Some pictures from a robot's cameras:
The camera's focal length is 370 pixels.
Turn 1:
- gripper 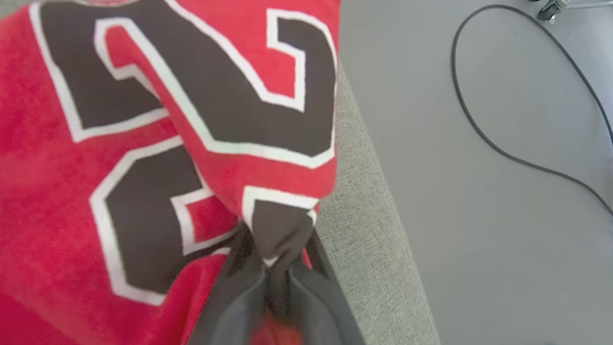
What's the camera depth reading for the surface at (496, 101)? 67.8 cm
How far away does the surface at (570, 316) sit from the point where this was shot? 63.8 cm
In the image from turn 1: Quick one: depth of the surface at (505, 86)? 69.8 cm
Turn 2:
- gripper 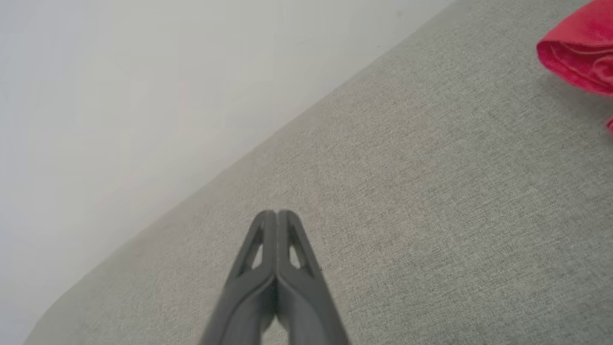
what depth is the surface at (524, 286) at 17.0 cm
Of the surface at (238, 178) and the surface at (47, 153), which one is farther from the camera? the surface at (47, 153)
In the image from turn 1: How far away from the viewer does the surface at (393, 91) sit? 58.8 cm
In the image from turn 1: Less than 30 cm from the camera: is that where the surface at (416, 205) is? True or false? false
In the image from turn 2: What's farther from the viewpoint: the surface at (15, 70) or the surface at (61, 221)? the surface at (61, 221)
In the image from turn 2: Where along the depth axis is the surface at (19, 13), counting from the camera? 50.1 cm
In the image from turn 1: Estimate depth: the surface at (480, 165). 62.6 cm
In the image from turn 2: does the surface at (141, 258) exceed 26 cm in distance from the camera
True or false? true
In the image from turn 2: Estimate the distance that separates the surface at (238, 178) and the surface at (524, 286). 28.8 cm
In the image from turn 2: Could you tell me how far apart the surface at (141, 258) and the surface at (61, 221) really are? 45.1 cm
